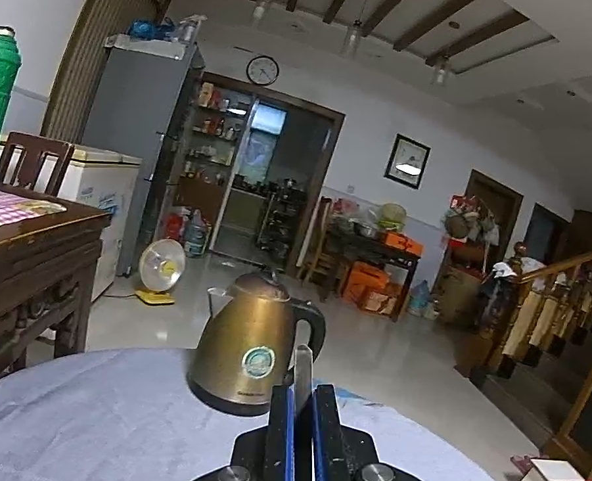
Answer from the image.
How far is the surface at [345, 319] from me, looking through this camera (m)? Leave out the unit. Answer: 3.706
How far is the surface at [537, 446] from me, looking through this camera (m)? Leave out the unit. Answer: 2.036
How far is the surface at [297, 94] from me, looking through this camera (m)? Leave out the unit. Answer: 4.539
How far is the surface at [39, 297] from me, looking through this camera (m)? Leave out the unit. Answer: 0.613
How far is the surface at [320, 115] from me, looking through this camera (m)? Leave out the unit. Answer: 4.618
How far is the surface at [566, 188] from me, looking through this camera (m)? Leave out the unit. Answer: 5.046
